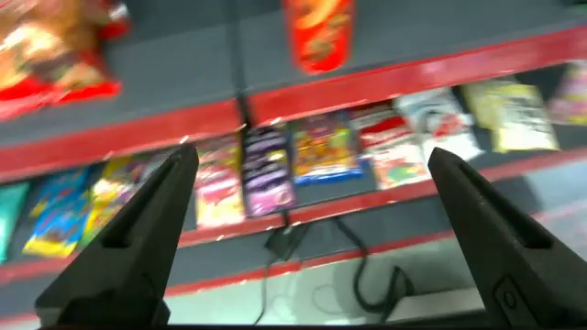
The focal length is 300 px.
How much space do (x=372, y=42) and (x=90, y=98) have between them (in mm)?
368

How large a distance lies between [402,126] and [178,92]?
1.812 feet

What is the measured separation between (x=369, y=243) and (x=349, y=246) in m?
0.069

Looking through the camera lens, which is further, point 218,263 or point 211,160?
point 218,263

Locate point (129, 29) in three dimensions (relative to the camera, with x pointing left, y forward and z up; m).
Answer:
(0.249, 0.452, 0.218)

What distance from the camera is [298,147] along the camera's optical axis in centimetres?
75.8

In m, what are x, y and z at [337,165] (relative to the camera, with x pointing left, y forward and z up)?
(-0.108, 0.729, 0.017)

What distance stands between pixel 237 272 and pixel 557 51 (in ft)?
3.309

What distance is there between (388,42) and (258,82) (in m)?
0.166

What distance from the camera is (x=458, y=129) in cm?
73.4

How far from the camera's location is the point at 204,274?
3.508ft

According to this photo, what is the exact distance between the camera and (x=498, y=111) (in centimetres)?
75.7

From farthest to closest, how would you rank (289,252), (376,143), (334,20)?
1. (289,252)
2. (376,143)
3. (334,20)

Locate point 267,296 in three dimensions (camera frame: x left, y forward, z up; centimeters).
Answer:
(9.5, 109.6, -45.2)

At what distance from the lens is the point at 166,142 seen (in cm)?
37.9

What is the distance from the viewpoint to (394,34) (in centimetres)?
37.0

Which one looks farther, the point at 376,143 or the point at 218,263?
the point at 218,263

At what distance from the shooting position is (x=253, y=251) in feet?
3.545

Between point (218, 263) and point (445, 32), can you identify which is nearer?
point (445, 32)

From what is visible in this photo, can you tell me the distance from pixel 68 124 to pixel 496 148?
2.844 feet

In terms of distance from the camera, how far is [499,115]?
75.2 centimetres

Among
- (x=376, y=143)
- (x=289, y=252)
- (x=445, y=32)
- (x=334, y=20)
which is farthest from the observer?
(x=289, y=252)

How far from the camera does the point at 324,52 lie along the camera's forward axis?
331 mm
